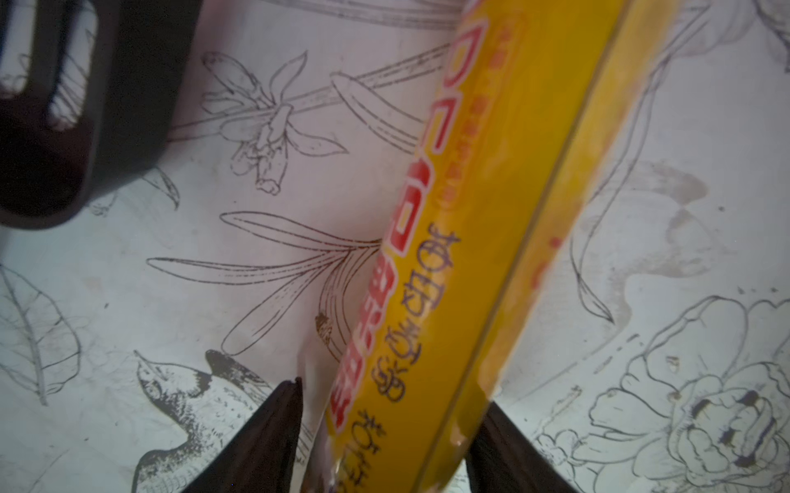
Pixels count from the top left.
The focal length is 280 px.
With depth held fixed, what translation aligns the gripper with the black slotted scoop at (x=64, y=107)? Answer in a sentence. Answer: Shift it 9.4 cm to the left and 8.4 cm up.
Project the fingertip-to-black slotted scoop at (x=64, y=107) vector onto the approach axis: how long is it? Answer in a sentence. Answer: I'd say 2.8 cm.
